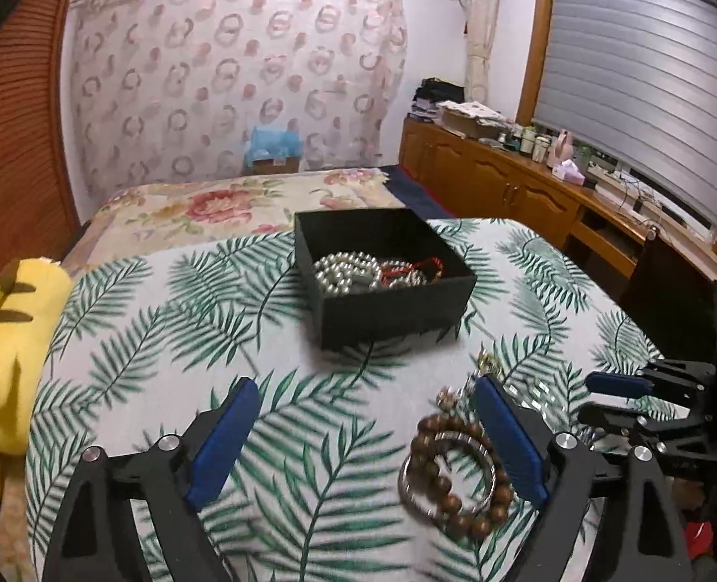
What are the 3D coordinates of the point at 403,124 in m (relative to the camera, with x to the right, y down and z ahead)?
(0.340, -1.293, 2.103)

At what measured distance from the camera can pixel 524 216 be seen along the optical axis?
1.326 meters

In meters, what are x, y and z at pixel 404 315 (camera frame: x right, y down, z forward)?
(0.035, 0.018, 0.230)

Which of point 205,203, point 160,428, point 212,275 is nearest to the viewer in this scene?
point 160,428

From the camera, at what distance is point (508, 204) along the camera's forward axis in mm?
1403

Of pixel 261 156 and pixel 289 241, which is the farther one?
pixel 261 156

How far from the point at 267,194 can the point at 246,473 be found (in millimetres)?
1154

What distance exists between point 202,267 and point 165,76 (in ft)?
6.285

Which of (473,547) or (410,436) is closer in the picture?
(473,547)

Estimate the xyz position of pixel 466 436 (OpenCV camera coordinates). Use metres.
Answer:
(0.070, 0.094, 0.174)

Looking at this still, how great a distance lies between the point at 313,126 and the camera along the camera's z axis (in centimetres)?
187.1

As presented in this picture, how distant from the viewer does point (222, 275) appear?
286 mm

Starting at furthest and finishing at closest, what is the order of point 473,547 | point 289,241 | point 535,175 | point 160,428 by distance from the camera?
point 535,175 > point 289,241 > point 160,428 > point 473,547

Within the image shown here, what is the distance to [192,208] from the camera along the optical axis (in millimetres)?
1015

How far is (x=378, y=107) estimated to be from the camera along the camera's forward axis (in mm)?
1917

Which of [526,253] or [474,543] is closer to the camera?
[474,543]

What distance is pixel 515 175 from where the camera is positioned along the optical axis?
1.324 metres

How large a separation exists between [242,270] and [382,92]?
2108mm

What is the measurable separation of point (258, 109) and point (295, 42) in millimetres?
527

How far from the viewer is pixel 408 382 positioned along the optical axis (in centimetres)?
21.6

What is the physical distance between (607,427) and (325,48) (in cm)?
223.0

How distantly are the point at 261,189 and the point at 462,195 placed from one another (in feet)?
3.842

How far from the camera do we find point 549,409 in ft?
0.658
